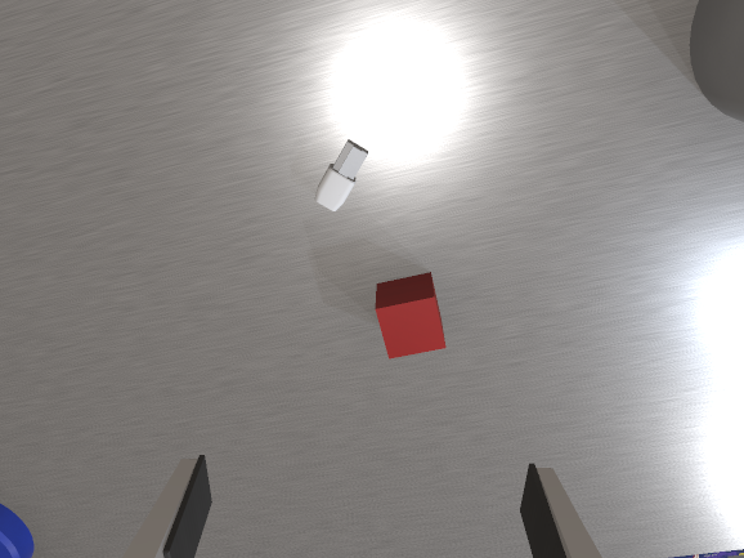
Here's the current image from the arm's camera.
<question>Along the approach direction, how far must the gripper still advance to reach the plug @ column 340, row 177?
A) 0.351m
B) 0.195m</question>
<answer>B</answer>
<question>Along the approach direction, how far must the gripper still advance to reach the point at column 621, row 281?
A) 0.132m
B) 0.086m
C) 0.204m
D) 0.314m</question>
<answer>C</answer>
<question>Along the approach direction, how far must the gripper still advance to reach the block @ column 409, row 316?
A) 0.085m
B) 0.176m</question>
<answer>B</answer>
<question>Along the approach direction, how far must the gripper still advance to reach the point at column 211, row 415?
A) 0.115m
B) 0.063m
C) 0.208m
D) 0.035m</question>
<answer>C</answer>
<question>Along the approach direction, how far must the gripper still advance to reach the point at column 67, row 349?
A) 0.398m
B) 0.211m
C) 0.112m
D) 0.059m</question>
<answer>B</answer>
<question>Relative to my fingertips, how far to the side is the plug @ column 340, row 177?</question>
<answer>Left: 0.015m.</answer>
